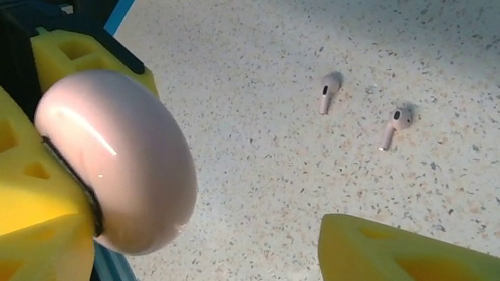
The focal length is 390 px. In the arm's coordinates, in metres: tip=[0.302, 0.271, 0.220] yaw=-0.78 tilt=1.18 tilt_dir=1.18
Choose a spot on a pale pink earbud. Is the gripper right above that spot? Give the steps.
Pale pink earbud: pixel (401, 122)
Going straight down, the gripper lands at: (206, 233)
Gap right in the image ~ 0.003 m
Gap up in the image ~ 0.101 m
Image right, in the arm's axes = (cos(yaw), sin(yaw)) = (cos(-0.78), sin(-0.78)) = (0.711, -0.703)
Image up, in the arm's axes = (-sin(yaw), cos(yaw)) = (0.703, 0.711)
Move = gap right * image right + gap up * image up = 0.003 * (0.711, -0.703) + 0.101 * (0.703, 0.711) = (0.073, 0.070) m
Target = tip + move = (0.302, 0.271) + (0.073, 0.070) = (0.375, 0.341) m
Distance to move = sqrt(0.073**2 + 0.070**2) = 0.101 m
Lined up (within 0.02 m)? 0.101 >= 0.02, so no
